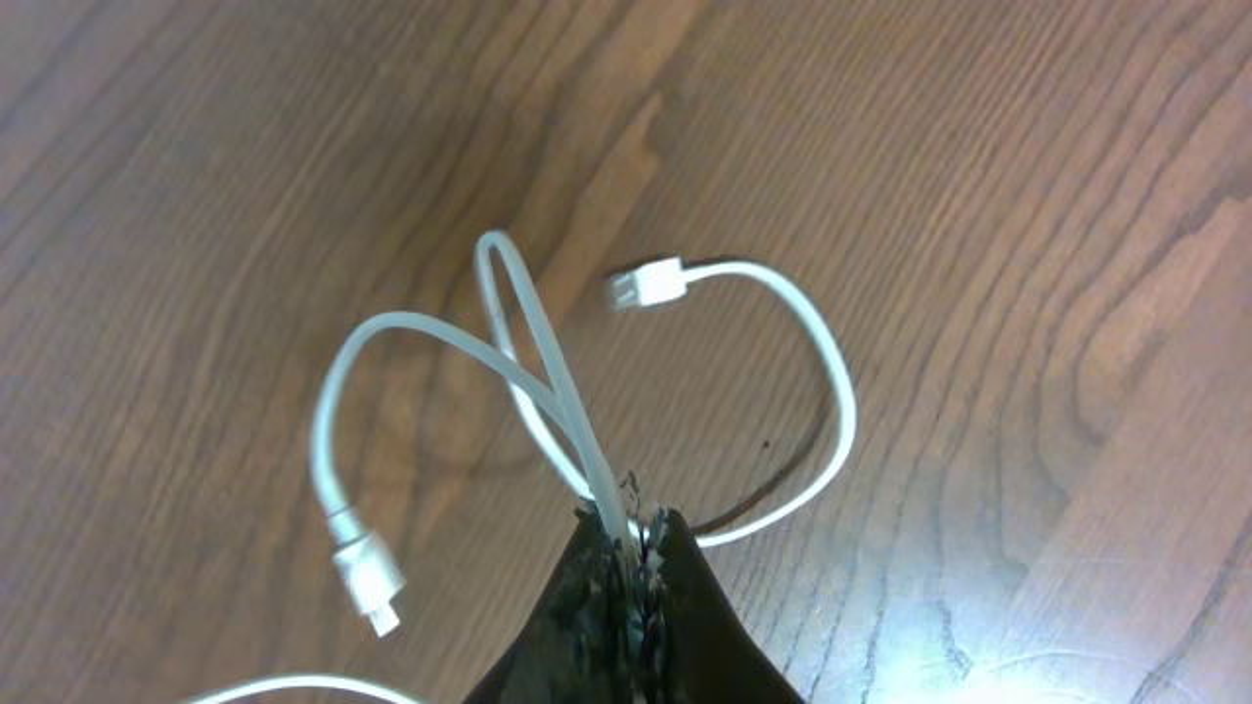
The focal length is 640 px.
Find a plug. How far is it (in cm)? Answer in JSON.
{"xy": [372, 575], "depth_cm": 23.0}
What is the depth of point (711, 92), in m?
0.235
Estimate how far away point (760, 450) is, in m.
0.221
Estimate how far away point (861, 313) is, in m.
0.222
